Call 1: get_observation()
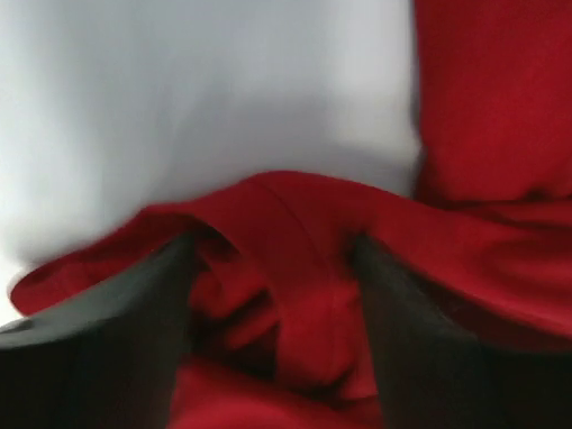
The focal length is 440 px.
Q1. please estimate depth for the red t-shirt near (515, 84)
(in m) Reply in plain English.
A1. From the viewpoint of this photo, the red t-shirt near (515, 84) is 0.143 meters away.

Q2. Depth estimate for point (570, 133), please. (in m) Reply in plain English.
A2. The depth of point (570, 133) is 0.146 meters.

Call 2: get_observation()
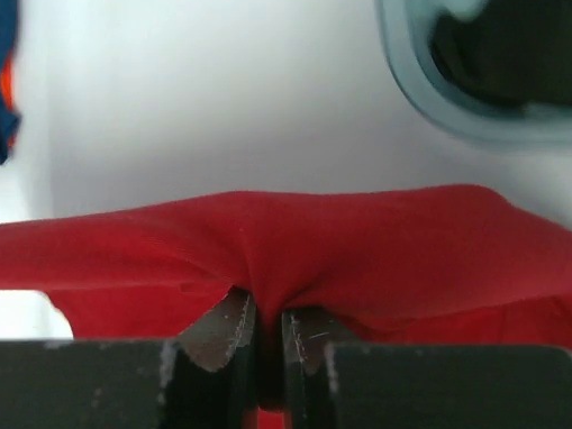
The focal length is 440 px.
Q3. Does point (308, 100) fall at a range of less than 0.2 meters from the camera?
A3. No.

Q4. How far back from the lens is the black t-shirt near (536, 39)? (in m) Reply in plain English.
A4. Relative to the camera, the black t-shirt near (536, 39) sits at a depth of 0.285 meters.

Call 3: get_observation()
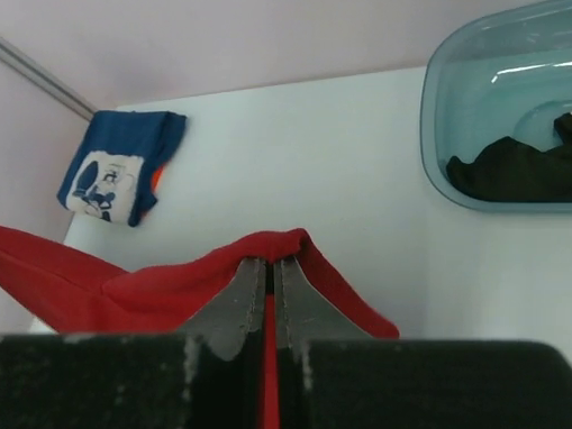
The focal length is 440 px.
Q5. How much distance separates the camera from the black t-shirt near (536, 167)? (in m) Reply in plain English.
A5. The estimated depth of the black t-shirt near (536, 167) from the camera is 0.481 meters.

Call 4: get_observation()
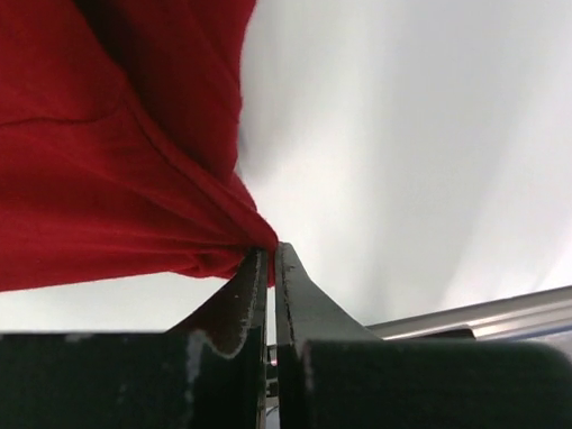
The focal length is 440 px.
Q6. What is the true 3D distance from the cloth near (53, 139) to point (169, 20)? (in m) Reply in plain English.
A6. The straight-line distance between the cloth near (53, 139) and point (169, 20) is 0.061 meters.

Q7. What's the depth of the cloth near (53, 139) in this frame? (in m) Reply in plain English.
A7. Seen from the camera, the cloth near (53, 139) lies at a depth of 0.144 meters.

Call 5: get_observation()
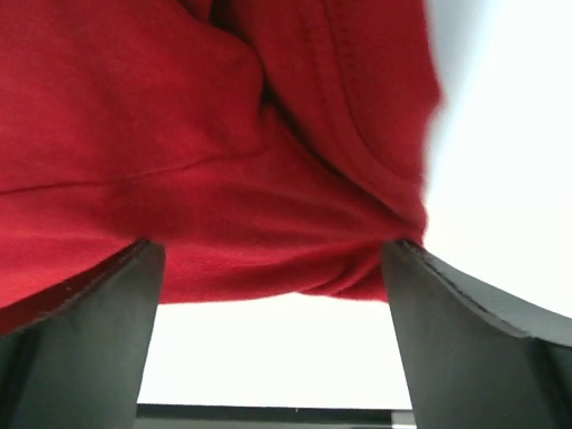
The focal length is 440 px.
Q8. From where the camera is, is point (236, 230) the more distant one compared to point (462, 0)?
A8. Yes.

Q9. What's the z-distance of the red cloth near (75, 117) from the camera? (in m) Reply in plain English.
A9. The red cloth near (75, 117) has a depth from the camera of 0.134 meters.

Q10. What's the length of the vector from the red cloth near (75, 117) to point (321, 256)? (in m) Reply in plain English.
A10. The Euclidean distance from the red cloth near (75, 117) to point (321, 256) measures 0.096 meters.

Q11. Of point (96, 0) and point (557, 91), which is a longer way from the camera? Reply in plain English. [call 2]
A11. Ranking point (96, 0) and point (557, 91) by depth, the farther comes out as point (96, 0).

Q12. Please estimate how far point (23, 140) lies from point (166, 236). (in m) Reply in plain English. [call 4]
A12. Measured in 3D, the distance from point (23, 140) to point (166, 236) is 0.063 meters.

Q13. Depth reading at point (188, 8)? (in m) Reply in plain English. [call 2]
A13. Point (188, 8) has a depth from the camera of 0.442 meters.

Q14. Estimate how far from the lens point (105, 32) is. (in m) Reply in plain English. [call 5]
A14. Point (105, 32) lies at roughly 0.115 meters from the camera.

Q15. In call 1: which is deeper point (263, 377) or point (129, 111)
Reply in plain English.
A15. Given point (263, 377) and point (129, 111), the farther one from the lens is point (263, 377).

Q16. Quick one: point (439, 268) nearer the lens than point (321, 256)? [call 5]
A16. Yes.

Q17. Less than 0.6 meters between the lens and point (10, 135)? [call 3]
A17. No.

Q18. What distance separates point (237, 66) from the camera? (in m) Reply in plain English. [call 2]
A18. The range from the camera to point (237, 66) is 0.422 meters.

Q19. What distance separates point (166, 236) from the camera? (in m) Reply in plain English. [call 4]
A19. From the lens, point (166, 236) is about 0.170 meters away.

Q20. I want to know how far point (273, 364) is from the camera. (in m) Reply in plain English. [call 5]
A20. The camera is separated from point (273, 364) by 0.251 meters.

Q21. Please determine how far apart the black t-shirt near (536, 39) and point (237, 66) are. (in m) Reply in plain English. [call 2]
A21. The actual distance between the black t-shirt near (536, 39) and point (237, 66) is close to 0.251 meters.

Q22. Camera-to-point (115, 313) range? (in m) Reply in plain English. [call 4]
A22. Point (115, 313) has a depth from the camera of 0.259 meters.

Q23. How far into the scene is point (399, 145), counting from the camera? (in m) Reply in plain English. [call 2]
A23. Point (399, 145) sits 0.364 meters from the camera.

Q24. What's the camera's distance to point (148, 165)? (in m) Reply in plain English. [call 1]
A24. The camera is separated from point (148, 165) by 0.149 meters.

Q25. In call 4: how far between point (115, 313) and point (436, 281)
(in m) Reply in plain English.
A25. Between point (115, 313) and point (436, 281), the distance is 0.223 meters.

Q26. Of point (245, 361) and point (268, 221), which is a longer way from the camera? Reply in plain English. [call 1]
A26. Of the two, point (245, 361) and point (268, 221), the farther is point (245, 361).

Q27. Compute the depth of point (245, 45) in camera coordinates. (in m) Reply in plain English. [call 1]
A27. The range from the camera to point (245, 45) is 0.135 meters.

